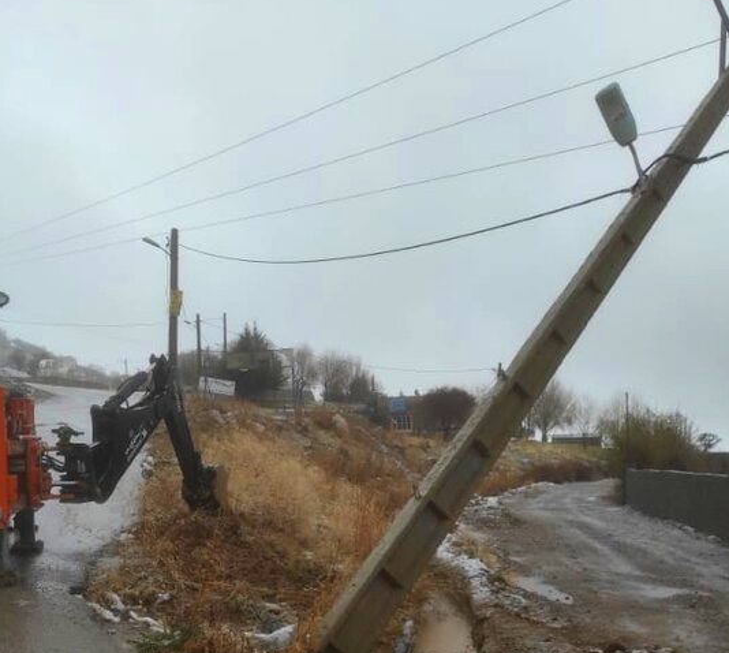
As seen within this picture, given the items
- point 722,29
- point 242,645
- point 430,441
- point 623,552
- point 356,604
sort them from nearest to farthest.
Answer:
point 242,645 → point 356,604 → point 722,29 → point 623,552 → point 430,441

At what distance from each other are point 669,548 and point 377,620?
13.3 meters

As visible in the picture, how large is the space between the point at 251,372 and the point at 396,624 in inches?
1703

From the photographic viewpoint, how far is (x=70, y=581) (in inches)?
317

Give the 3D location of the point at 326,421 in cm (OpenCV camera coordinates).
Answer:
(-168, 425, 3770)

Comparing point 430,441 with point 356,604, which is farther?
point 430,441

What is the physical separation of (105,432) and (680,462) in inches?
1185

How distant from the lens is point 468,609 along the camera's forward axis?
38.0 ft

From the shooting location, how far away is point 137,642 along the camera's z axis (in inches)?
244

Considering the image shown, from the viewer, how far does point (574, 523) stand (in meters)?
25.7

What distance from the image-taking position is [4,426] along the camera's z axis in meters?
7.36

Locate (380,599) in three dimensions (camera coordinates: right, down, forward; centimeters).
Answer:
(14, 242, 747)

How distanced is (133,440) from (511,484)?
42203mm

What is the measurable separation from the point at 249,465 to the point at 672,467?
22.2m

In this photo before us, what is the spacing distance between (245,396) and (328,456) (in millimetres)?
22846

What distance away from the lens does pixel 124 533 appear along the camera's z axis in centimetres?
1065

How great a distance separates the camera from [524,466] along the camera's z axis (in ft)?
195

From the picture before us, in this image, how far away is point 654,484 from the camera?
27525mm

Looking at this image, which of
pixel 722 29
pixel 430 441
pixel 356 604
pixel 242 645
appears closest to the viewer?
pixel 242 645

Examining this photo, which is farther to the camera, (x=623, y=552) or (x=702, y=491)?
(x=702, y=491)

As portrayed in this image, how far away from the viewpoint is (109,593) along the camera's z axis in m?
7.53

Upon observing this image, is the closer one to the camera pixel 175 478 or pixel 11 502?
pixel 11 502

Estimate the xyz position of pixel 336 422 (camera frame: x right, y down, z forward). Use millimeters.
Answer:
(-1276, 4388, 38425)
